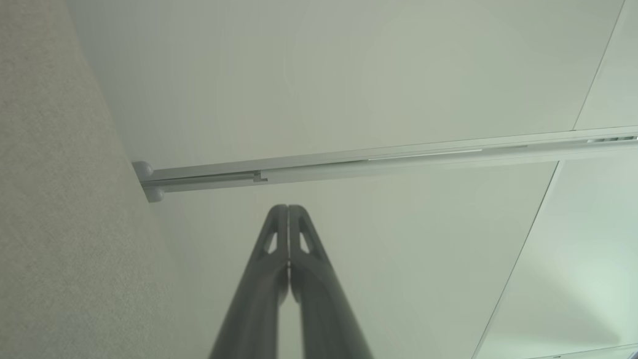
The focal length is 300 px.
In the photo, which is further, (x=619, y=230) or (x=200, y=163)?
(x=619, y=230)

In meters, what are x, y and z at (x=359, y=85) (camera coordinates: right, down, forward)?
(0.082, -0.192, 0.638)

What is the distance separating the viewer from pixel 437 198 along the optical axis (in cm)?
79.9

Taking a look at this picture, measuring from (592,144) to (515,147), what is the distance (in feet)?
0.655

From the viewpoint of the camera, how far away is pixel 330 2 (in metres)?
0.547

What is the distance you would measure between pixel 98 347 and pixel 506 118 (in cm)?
84.6

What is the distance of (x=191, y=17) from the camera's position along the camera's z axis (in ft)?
1.685

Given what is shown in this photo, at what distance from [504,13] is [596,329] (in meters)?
1.371

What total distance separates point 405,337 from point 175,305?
956 millimetres

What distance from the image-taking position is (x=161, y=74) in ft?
1.808

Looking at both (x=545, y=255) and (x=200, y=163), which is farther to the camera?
(x=545, y=255)

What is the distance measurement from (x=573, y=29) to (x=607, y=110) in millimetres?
248

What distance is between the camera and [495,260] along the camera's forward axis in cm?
94.5

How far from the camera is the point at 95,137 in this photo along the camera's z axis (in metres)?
0.274

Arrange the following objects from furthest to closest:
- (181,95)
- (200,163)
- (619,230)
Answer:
(619,230) → (200,163) → (181,95)

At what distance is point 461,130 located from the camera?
733 mm

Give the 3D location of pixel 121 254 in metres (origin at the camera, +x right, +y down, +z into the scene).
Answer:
(-0.203, 0.077, 0.288)

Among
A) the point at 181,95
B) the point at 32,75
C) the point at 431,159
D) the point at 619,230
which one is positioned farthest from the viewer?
the point at 619,230

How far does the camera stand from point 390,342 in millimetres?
1113

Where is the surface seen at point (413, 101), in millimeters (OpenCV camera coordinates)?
(202, -168, 675)

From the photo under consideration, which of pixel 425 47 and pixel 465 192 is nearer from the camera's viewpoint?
pixel 425 47

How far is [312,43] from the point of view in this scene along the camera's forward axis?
0.577 metres

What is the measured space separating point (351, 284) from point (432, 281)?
10.16 inches
